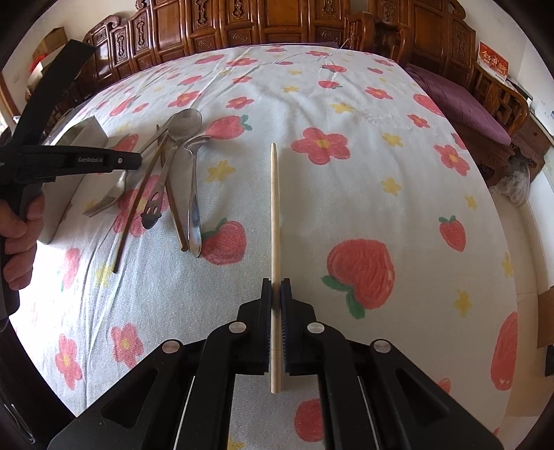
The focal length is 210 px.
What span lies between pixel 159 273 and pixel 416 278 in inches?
7.30

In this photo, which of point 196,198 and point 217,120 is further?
point 217,120

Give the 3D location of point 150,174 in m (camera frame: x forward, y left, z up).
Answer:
(0.189, 0.131, 0.061)

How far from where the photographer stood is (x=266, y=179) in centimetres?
17.2

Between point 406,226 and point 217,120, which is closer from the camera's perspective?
point 406,226

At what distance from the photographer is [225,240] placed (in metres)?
0.149

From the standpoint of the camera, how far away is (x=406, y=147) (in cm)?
18.8

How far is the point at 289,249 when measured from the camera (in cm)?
14.2

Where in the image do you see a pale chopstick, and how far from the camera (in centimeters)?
[275,221], 15.1 centimeters

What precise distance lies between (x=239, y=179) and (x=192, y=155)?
0.223 ft

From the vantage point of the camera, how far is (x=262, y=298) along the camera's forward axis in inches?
3.98

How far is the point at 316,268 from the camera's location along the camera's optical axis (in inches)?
5.33

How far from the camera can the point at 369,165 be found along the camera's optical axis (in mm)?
175

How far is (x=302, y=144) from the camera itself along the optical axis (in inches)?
7.54

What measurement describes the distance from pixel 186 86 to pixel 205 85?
0.170ft

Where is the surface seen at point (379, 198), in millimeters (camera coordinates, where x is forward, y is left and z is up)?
(158, -84, 29)

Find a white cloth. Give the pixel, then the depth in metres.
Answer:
(346, 193), 0.161 metres

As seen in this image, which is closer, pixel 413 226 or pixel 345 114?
pixel 413 226

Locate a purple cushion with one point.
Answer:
(460, 100)

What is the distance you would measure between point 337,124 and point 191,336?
24.0 centimetres
